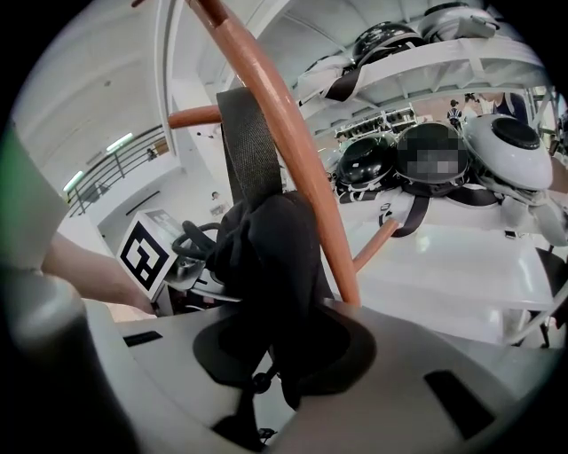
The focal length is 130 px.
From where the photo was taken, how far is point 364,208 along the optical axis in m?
0.52

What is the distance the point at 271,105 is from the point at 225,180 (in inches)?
48.66

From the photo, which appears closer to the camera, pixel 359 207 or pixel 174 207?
pixel 359 207

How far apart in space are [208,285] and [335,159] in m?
0.90

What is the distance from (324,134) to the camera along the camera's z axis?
96.3cm

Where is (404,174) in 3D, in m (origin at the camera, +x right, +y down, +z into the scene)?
(0.426, -0.201, 0.368)

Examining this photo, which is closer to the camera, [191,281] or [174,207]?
[191,281]

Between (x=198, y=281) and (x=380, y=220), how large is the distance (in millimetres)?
505

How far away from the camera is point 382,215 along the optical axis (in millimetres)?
385

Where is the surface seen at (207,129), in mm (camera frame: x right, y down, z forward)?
(-686, -893, 921)

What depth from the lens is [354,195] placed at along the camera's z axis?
54.3 centimetres

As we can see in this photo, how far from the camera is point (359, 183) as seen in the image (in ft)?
1.77

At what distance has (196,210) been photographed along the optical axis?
11.447 feet

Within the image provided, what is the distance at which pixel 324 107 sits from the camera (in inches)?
13.20

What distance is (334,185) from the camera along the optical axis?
0.74 meters

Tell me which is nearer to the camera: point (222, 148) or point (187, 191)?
point (222, 148)

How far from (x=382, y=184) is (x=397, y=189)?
0.232 feet
